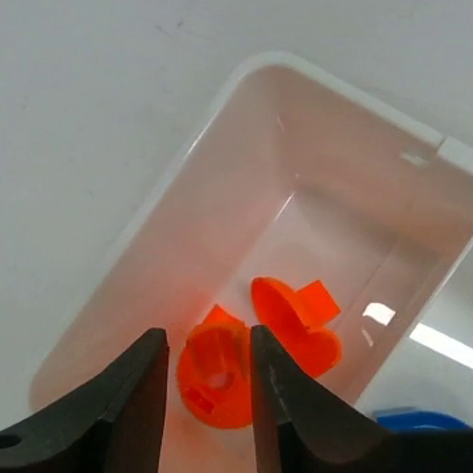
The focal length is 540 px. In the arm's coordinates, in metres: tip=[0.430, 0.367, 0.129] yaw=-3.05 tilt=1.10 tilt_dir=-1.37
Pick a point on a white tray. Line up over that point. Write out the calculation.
White tray: at (199, 211)
Where the gripper would land: (263, 356)
Gap right in the image ≈ -0.010 m
Gap up in the image ≈ 0.047 m
Image right, in the arm's axes = (cos(yaw), sin(yaw)) = (cos(-3.05), sin(-3.05)) = (-0.996, -0.091)
Image up, in the arm's axes = (-sin(yaw), cos(yaw)) = (0.091, -0.996)
Move = gap right * image right + gap up * image up = -0.010 * (-0.996, -0.091) + 0.047 * (0.091, -0.996) = (0.014, -0.046) m
Goal = tip + move = (0.430, 0.367) + (0.014, -0.046) = (0.444, 0.321) m
Length of the move = sqrt(0.014^2 + (-0.046)^2) = 0.048 m
Already lined up (within 0.02 m)? 0.048 >= 0.02, so no
